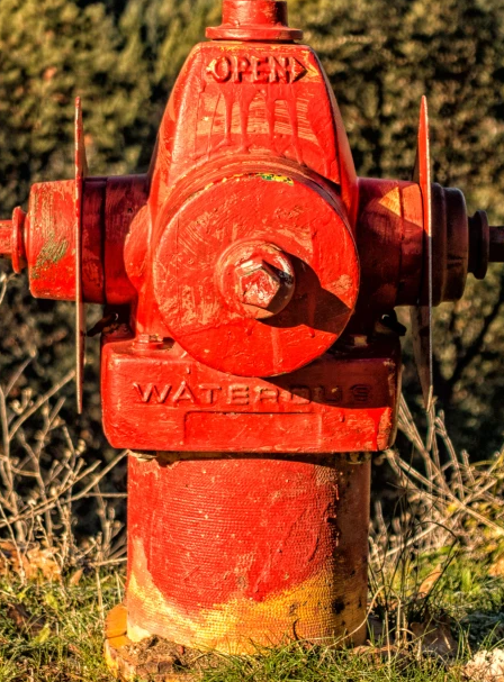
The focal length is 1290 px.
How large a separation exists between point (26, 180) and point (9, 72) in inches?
21.3

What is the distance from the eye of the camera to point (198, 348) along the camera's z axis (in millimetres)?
2865

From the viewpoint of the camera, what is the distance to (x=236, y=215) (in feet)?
9.16

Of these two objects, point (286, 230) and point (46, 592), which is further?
point (46, 592)

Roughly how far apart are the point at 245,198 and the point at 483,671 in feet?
4.93

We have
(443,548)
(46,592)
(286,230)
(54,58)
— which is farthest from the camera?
(54,58)

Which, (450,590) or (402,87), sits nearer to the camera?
(450,590)

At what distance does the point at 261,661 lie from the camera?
3193 mm

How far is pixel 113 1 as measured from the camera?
22.0 ft

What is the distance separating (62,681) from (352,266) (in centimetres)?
147

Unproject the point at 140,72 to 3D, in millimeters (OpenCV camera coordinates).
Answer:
(-566, -1360, 6538)

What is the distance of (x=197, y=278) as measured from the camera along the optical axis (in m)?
2.83

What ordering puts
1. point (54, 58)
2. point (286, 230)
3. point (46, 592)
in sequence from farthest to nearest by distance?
1. point (54, 58)
2. point (46, 592)
3. point (286, 230)

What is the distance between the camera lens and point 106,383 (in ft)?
10.3

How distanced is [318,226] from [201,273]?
28 cm

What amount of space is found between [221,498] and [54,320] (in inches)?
135

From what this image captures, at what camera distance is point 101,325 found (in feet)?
11.1

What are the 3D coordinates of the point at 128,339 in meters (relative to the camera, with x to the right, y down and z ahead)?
(-0.31, 0.00, 3.27)

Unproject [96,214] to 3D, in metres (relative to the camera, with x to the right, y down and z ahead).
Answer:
(-0.38, -0.31, 3.16)

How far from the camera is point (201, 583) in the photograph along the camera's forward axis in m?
3.23

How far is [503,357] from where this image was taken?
6.71 m

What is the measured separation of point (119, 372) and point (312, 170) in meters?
0.66

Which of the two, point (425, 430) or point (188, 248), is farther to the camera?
point (425, 430)
